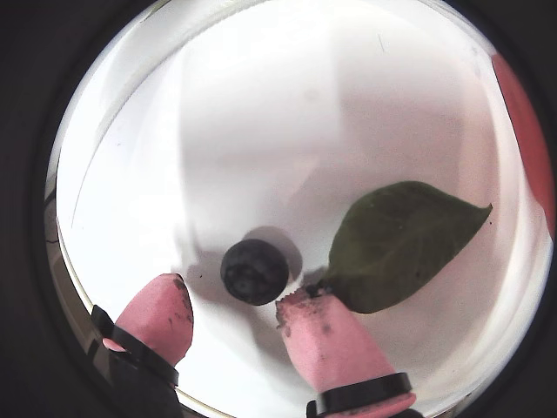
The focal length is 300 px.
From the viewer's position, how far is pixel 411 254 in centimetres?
11.3

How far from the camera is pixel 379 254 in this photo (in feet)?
0.369

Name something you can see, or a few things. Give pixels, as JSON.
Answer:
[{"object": "white worktop", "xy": [260, 112]}, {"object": "small round blue-black blueberry", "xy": [253, 272]}, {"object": "flat green leaf", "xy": [402, 240]}]
